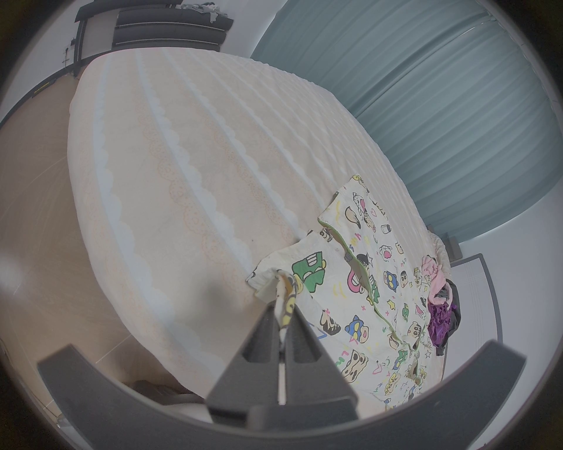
Along the viewing axis, point (x=401, y=292) lies beyond point (x=227, y=281) by 17 cm.
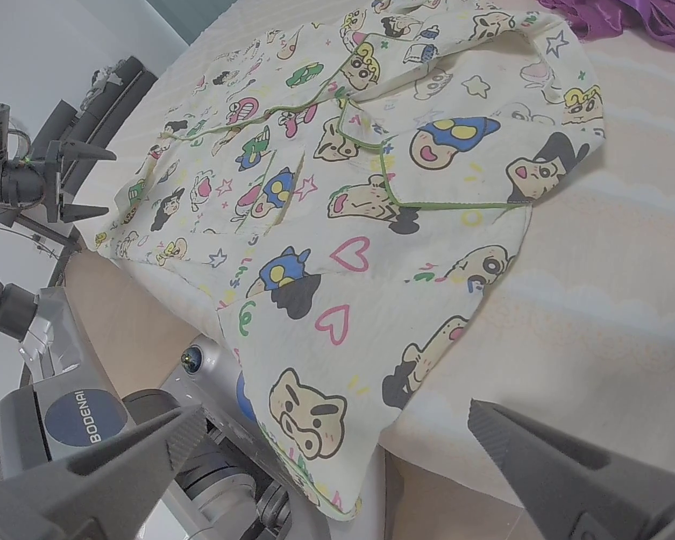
Along the viewing axis, point (x=232, y=278) lies beyond point (x=389, y=260) by 5 cm.
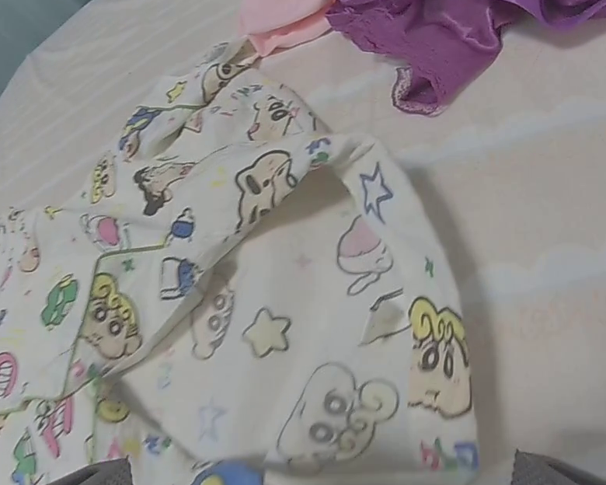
Along the viewing axis, point (x=131, y=4) lies beyond point (x=295, y=289) by 53 cm.
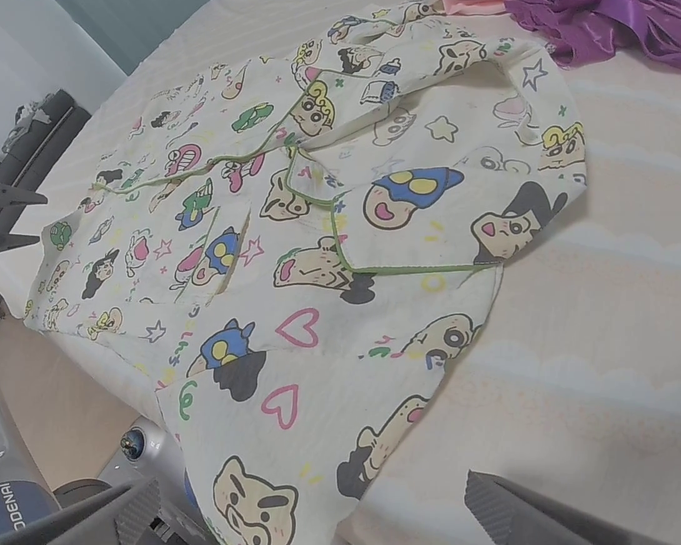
Along the viewing axis, point (x=202, y=117) lies beyond point (x=446, y=61) by 13 cm.
